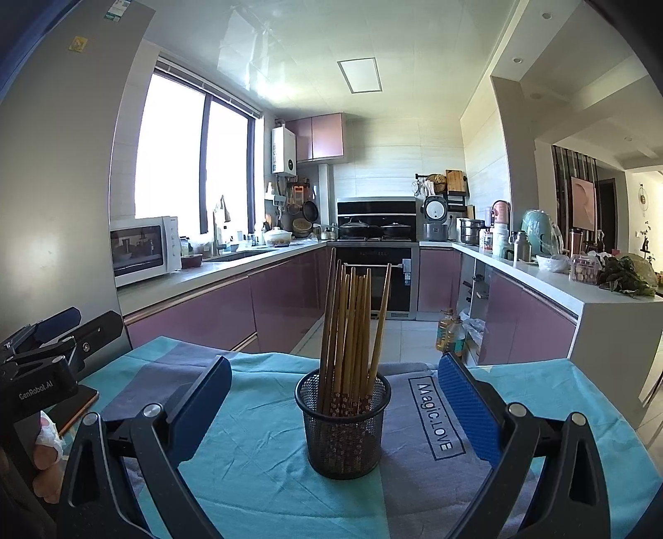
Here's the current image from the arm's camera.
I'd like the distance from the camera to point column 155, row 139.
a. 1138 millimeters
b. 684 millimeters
a.
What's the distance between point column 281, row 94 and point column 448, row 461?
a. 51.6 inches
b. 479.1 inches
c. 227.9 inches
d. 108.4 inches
d.
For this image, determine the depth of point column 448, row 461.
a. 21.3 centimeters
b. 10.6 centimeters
a.
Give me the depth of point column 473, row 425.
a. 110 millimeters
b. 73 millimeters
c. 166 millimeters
b.
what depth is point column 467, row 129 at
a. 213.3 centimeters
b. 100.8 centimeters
a.
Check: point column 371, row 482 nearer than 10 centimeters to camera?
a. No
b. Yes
a.
